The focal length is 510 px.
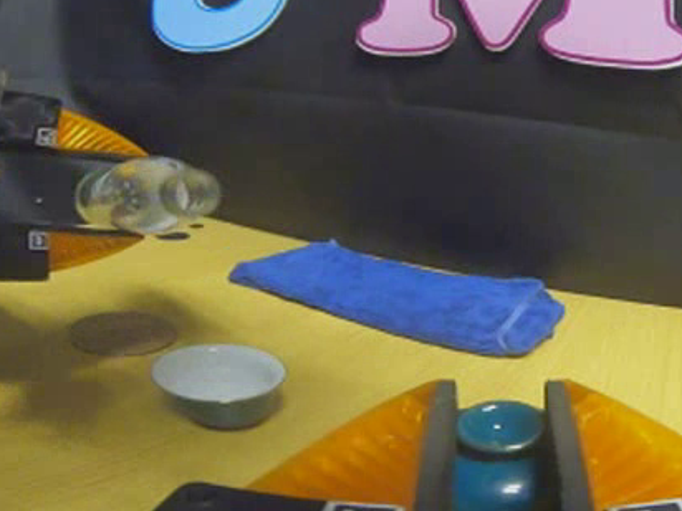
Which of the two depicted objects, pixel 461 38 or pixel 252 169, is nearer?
pixel 461 38

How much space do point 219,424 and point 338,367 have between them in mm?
123

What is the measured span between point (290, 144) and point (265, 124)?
0.181ft

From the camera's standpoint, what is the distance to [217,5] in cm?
64.0

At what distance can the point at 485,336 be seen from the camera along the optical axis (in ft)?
1.34

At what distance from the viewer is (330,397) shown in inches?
13.52

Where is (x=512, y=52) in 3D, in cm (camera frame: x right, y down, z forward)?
(16.5, -23.8, 45.4)

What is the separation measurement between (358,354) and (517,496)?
30.9 centimetres

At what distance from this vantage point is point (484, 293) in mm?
499

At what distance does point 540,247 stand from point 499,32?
278mm

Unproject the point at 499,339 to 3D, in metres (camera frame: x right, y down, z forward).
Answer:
(0.129, 0.082, 0.401)

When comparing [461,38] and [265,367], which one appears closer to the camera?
[265,367]

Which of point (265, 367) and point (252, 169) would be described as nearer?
point (265, 367)

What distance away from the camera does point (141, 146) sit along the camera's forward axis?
2.921ft

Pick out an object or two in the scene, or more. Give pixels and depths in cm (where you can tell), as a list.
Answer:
- open grey-blue teacup (219, 382): 33.9 cm
- teal teacup lid (499, 475): 10.9 cm
- bottle (148, 194)
- folded blue cloth (403, 296): 51.1 cm
- round brown coaster (123, 333): 42.5 cm

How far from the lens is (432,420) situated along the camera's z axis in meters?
0.12

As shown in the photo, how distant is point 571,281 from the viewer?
0.54m

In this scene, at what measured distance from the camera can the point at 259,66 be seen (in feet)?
2.13
